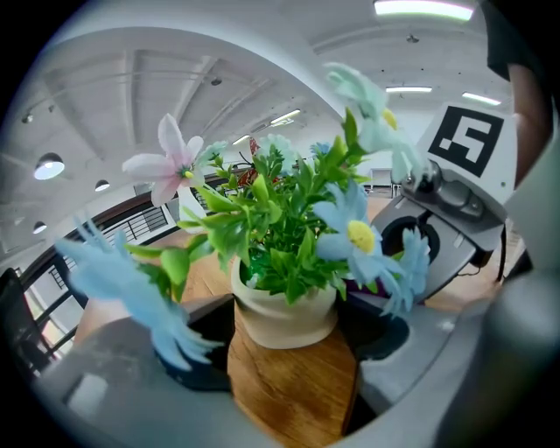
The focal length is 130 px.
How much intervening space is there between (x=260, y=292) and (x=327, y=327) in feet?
0.250

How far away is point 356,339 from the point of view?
7.0 centimetres

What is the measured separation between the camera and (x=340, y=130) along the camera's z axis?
334.3 cm

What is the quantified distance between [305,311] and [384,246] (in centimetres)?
10.0

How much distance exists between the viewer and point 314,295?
0.088m

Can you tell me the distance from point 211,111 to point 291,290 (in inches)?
206.47

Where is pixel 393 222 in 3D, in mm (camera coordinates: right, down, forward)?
(110, -3, 109)

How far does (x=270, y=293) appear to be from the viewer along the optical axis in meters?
0.090

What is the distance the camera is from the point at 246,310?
0.098m

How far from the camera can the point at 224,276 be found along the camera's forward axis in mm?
213

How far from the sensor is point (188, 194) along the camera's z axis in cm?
42.6

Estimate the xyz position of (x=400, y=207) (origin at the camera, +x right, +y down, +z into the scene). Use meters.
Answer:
(0.120, -0.019, 0.108)

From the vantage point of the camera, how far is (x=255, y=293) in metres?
0.093

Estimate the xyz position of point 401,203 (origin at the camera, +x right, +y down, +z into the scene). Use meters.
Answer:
(0.123, -0.023, 0.109)

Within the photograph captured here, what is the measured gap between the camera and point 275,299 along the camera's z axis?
0.088 meters

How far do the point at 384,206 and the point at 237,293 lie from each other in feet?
1.683

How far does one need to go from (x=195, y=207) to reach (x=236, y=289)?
470 mm
